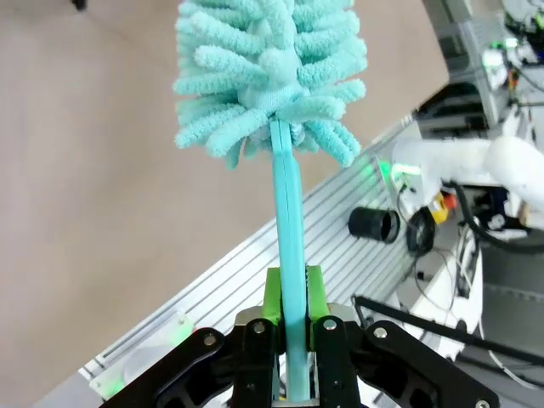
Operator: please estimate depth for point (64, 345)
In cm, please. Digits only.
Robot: 29.7
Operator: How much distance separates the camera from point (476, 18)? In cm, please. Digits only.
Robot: 120.2
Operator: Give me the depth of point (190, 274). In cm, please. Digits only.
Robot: 38.8
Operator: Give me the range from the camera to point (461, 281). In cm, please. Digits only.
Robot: 91.9
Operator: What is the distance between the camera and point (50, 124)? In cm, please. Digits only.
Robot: 27.5
